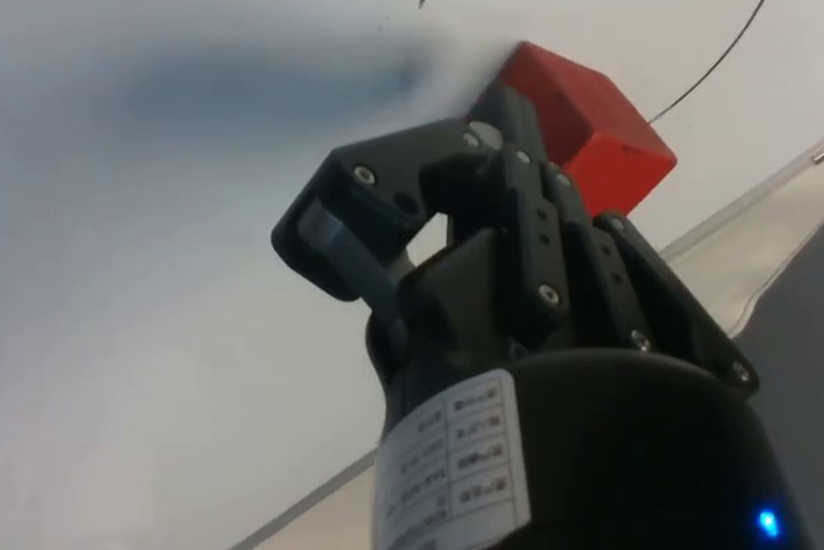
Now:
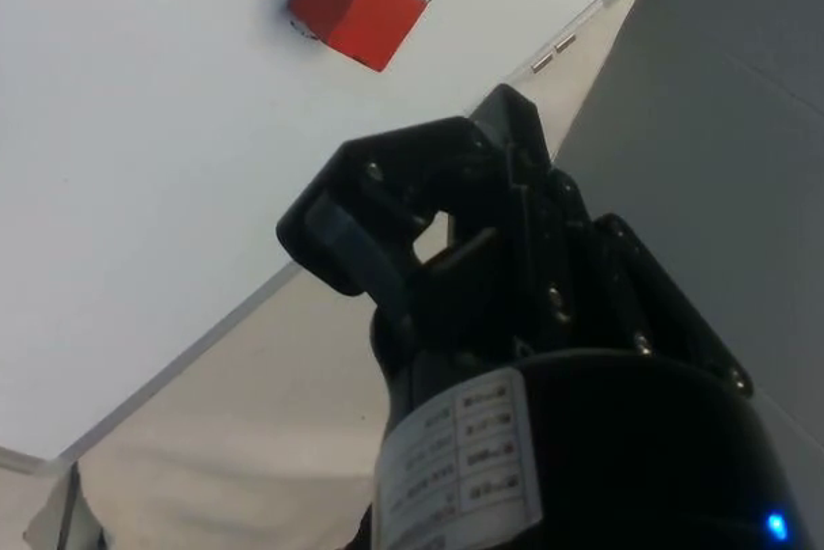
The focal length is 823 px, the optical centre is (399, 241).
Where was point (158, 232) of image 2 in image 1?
[249, 401]
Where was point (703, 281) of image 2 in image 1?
out of view
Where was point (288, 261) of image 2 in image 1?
hidden
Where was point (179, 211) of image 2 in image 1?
[277, 376]
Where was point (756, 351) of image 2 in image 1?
out of view
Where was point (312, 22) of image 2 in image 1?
hidden
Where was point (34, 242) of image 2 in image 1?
[82, 438]
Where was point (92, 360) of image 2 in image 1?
[178, 518]
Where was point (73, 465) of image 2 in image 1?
out of view
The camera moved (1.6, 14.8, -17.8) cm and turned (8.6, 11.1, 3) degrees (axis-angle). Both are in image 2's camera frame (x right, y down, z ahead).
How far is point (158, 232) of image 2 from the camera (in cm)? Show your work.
Match in image 1: (249, 401)
Lens distortion: small
Corrected for the turn = (249, 401) rotated by (-8.6, -11.1, -3) degrees = (78, 561)
Disparity in y = 561 − 232 = 329 px
Pixels from centre = 561 − 241 = 320 px
Depth = (focal length × move down − pixels from centre × move ahead) ÷ disparity = (823 × 14.8 − 320 × (-17.8)) ÷ 329 = (12180.4 − (-5696)) ÷ 329 = 17876.4 ÷ 329 = 54.3 cm
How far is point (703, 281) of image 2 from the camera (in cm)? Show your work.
Match in image 1: out of view, so can't triangulate
Depth by eye ≈ 67.2 cm
